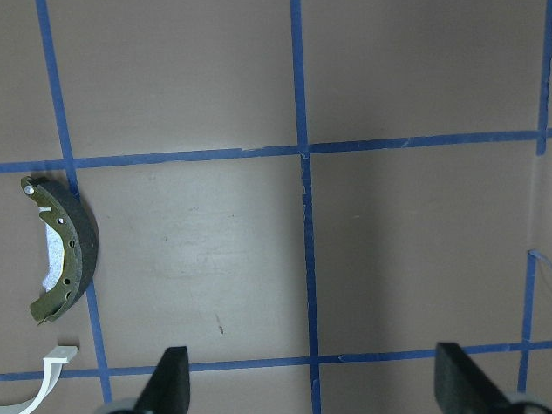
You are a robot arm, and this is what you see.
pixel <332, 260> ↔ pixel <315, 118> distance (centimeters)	15.2
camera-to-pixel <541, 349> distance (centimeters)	46.0
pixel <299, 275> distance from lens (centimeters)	44.1
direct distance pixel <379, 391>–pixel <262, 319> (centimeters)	16.5
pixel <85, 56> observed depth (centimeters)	39.4
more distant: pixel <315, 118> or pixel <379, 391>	pixel <379, 391>
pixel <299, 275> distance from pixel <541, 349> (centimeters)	29.2
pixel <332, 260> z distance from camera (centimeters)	43.7
